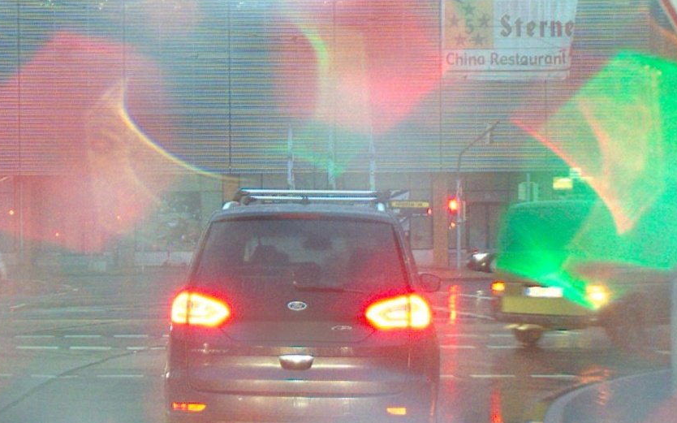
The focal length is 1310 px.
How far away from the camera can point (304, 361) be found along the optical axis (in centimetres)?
790

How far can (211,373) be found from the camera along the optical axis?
799 centimetres

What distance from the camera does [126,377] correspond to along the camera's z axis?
26.0ft

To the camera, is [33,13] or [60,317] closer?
[60,317]

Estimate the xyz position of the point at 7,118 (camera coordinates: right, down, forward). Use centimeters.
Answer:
(-1685, -450, 6653)

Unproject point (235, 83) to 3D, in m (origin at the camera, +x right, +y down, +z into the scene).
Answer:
(-5.29, -6.23, 66.72)

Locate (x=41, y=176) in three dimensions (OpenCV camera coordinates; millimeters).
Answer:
(-15690, -1767, 69098)

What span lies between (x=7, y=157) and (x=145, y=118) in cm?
729

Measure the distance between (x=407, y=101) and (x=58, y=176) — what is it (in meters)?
18.8

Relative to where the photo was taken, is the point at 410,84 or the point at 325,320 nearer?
the point at 325,320

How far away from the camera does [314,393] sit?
7.92m

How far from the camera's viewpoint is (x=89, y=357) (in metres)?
8.03

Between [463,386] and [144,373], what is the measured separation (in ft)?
6.39

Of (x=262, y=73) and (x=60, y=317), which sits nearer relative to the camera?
(x=60, y=317)

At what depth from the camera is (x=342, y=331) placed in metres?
7.96

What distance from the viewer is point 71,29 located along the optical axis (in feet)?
220

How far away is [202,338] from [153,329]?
1.05 feet

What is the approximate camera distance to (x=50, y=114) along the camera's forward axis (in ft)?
219

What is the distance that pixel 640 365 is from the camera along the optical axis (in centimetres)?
1238

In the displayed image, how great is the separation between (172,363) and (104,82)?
60.2 m

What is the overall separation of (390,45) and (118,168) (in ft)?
49.5
